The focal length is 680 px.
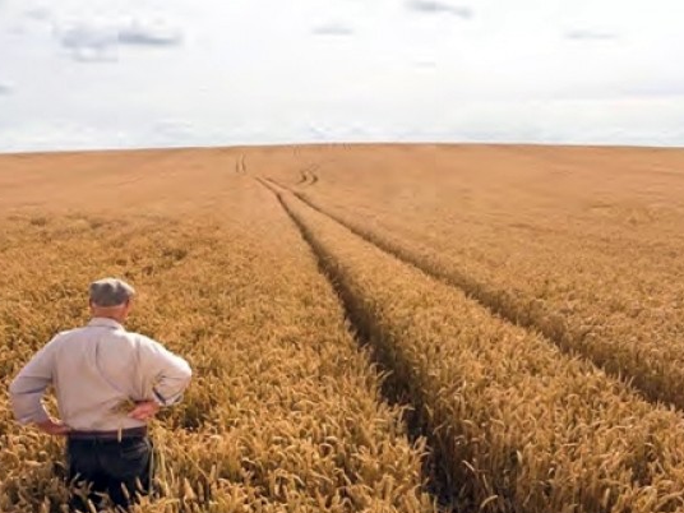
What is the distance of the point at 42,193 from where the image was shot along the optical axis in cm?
6554

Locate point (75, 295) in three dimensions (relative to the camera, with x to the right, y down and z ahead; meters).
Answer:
(-5.01, 0.74, 12.47)

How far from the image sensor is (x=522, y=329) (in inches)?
407

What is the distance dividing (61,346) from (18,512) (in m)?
1.13

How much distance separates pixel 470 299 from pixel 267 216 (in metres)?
21.8

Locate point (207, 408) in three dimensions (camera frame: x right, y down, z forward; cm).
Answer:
(-132, 150, 661)

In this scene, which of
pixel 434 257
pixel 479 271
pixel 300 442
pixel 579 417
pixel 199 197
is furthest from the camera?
pixel 199 197

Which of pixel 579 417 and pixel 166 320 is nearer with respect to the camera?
pixel 579 417

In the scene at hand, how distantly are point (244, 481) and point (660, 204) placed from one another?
173 ft

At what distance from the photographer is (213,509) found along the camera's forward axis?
4258 millimetres

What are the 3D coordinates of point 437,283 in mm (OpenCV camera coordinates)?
(2087, 601, 15108)

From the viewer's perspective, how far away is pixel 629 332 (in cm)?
1032

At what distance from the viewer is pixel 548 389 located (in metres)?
6.81

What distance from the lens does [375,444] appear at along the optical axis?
5.50 metres

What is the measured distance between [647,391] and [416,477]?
4711 mm

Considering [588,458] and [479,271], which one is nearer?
[588,458]

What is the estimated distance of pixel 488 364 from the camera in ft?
25.7

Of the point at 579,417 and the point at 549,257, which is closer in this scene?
the point at 579,417

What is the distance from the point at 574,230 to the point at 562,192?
3333cm

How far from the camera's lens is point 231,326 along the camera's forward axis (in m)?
9.70

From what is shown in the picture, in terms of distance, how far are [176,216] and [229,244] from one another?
47.5 ft

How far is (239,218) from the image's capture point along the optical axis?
1272 inches

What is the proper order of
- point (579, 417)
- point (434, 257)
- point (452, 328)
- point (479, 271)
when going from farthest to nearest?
point (434, 257), point (479, 271), point (452, 328), point (579, 417)
